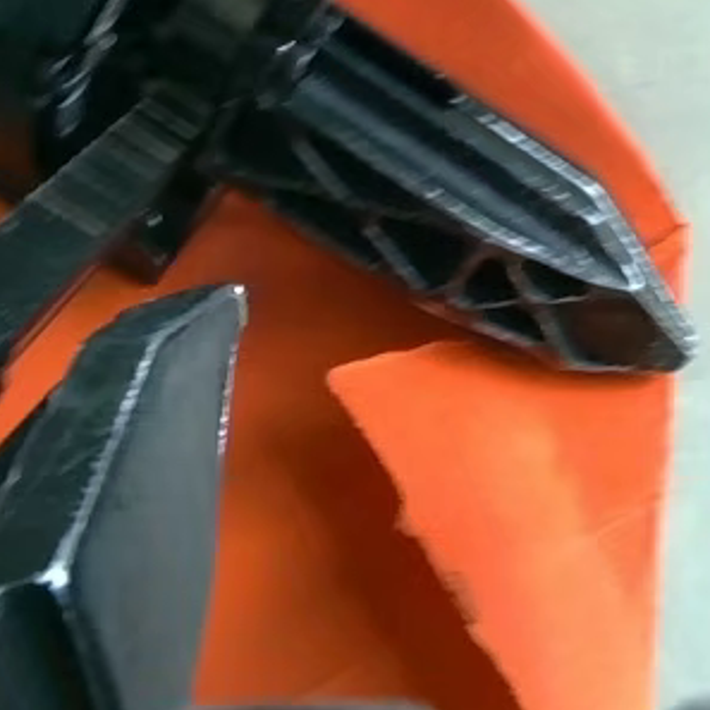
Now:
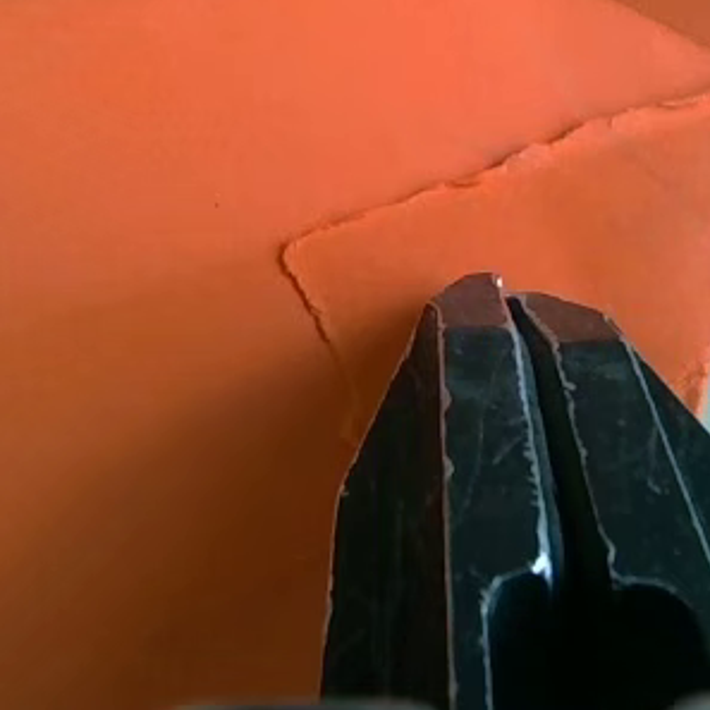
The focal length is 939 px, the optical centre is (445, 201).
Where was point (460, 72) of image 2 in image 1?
hidden
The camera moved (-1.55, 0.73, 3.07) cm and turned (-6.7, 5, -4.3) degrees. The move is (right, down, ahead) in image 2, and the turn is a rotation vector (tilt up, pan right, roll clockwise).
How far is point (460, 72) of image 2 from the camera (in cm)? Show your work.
Same point in image 1: hidden, so can't triangulate
Depth ≈ 12.3 cm
